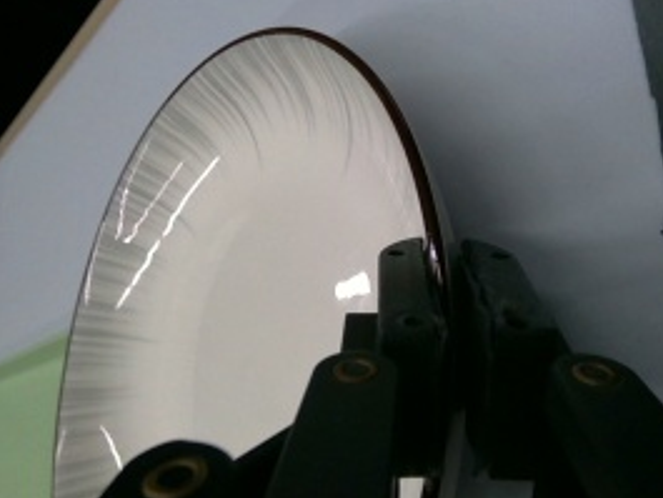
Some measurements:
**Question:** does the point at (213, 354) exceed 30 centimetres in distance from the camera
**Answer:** Nope.

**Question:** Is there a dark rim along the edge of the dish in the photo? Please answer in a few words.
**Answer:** Yes, there is.

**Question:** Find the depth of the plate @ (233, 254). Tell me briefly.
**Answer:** 19.7 centimetres, roughly.

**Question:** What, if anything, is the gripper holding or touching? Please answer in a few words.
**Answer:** The edge of a white plate.

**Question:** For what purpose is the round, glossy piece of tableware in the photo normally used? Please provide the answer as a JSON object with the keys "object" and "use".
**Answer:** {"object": "plate", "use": "serving and eating food"}

